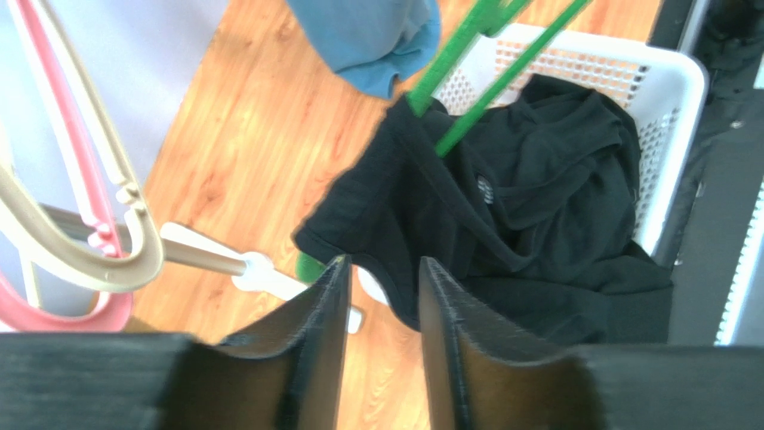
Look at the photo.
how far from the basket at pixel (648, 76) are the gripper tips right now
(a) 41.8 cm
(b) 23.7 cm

a

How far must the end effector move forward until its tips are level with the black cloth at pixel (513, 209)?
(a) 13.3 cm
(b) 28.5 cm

a

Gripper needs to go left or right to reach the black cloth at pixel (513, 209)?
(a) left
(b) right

b

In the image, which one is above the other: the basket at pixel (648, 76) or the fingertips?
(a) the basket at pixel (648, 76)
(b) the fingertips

a

